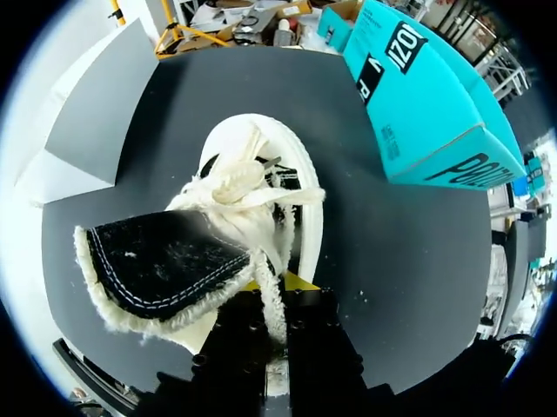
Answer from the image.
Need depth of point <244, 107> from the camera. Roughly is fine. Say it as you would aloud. Twenty-two centimetres
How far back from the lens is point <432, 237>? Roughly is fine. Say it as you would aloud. Twenty centimetres
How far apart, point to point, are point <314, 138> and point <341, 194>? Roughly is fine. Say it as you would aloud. Eight centimetres
